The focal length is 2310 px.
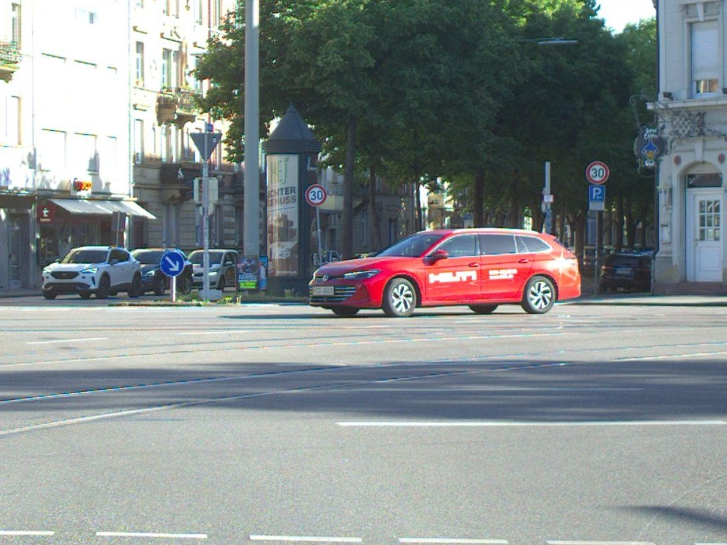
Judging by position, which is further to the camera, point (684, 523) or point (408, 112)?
point (408, 112)

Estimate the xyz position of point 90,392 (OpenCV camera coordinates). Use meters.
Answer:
(-2.34, 1.02, 19.80)

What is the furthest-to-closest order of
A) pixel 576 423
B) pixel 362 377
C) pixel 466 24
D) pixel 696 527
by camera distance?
pixel 466 24
pixel 362 377
pixel 576 423
pixel 696 527

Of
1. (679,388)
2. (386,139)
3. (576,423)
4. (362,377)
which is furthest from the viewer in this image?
(386,139)

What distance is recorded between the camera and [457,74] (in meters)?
69.0

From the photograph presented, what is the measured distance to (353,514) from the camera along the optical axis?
11.9 metres

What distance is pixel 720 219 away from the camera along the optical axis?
59.7 meters

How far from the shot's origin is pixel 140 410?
17.8 meters

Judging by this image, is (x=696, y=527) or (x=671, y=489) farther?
(x=671, y=489)

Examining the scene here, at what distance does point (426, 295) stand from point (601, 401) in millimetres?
18828

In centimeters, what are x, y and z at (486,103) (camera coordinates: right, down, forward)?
(367, -504, 6968)

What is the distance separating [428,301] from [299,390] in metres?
18.1

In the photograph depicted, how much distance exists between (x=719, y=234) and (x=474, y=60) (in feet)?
41.0

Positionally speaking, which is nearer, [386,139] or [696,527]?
[696,527]

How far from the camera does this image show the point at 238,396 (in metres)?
19.5

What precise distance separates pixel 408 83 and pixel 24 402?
51.0 metres

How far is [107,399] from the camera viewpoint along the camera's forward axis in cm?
1887

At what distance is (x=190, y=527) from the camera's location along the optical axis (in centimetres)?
1131

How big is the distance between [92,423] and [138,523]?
18.4 ft

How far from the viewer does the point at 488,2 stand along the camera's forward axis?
69218mm

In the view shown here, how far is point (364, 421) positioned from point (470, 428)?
85 centimetres

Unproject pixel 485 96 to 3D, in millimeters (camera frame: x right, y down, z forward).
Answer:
(3625, -5231, 69391)

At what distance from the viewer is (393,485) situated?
43.5ft
